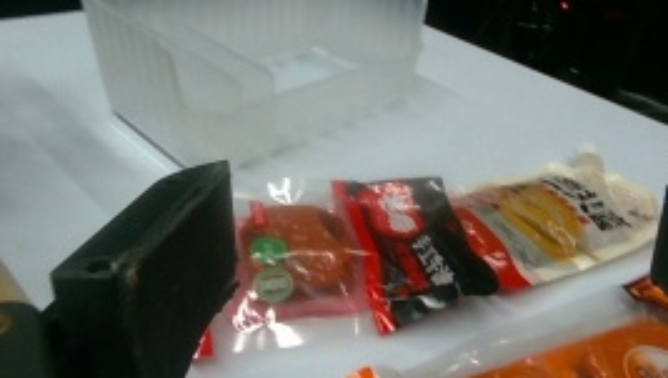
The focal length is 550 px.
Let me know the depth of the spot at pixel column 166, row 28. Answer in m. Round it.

0.43 m

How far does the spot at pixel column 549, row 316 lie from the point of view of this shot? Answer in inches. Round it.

11 in

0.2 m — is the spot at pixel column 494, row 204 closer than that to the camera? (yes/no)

No

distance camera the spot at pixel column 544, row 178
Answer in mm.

366 mm

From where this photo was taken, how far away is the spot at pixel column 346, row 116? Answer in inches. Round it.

16 in

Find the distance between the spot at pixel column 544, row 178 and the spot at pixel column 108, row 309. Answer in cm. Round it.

35 cm

